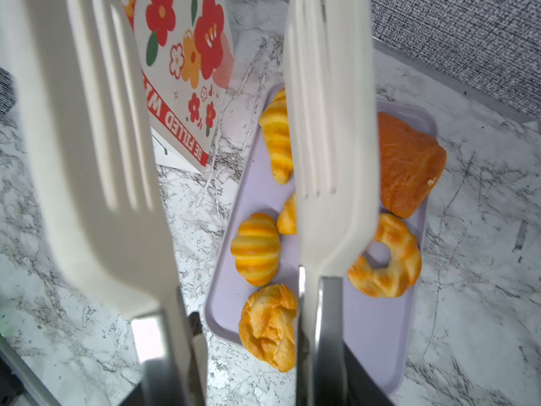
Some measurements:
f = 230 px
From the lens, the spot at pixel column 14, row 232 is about 357 mm away.
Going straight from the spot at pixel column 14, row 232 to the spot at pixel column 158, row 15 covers 418 mm.
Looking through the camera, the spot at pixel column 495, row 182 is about 349 mm away.
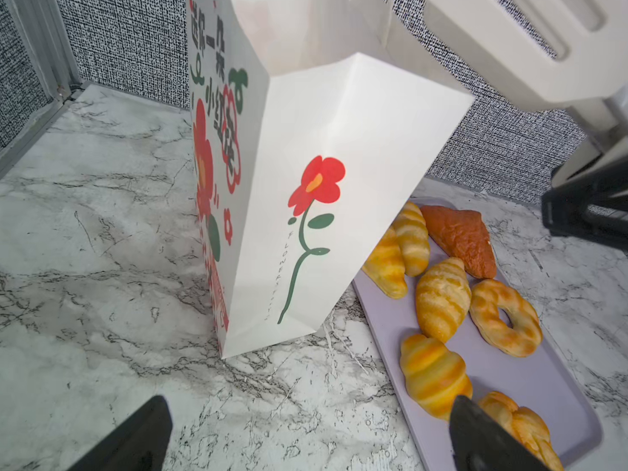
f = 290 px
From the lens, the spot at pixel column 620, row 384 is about 427 mm away.
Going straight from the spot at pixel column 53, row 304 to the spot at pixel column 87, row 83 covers 396 mm.
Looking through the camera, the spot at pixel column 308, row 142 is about 124 mm away.
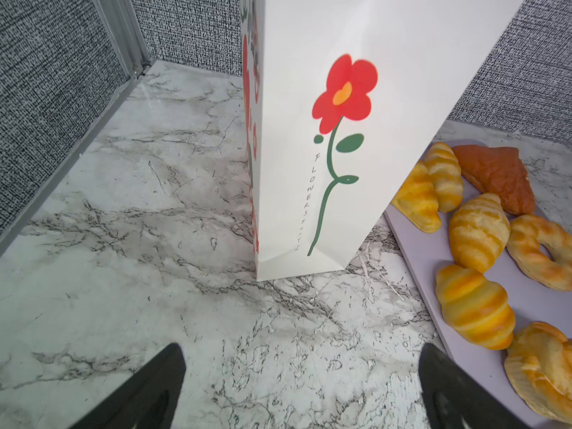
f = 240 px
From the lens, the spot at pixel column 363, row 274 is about 294 mm away.
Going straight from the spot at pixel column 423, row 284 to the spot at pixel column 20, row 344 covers 421 mm.
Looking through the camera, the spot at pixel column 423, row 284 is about 292 mm away.
